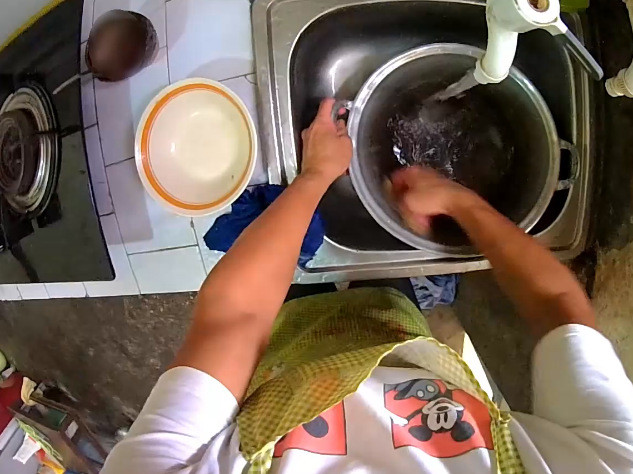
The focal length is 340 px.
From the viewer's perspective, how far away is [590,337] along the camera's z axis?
0.216 m

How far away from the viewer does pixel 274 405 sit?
0.234 m

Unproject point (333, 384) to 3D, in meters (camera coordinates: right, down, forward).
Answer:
(0.010, 0.109, 0.236)

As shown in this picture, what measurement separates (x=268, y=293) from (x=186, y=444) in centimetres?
17.1

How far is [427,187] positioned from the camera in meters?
0.435

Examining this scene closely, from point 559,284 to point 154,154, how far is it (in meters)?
0.536

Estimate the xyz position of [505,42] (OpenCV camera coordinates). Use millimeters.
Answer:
(122, -136, 178)

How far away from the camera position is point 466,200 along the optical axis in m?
0.399

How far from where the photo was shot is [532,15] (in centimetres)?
12.8

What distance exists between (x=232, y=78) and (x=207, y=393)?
15.23 inches

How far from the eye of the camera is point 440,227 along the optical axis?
52.1 cm

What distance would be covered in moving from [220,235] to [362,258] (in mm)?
209

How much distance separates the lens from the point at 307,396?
0.739ft

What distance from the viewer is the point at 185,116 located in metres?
0.417

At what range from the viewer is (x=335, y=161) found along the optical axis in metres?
0.423

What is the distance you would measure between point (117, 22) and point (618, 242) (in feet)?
2.568

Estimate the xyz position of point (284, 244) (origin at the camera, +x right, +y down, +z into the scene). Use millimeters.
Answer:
(-34, 8, 362)
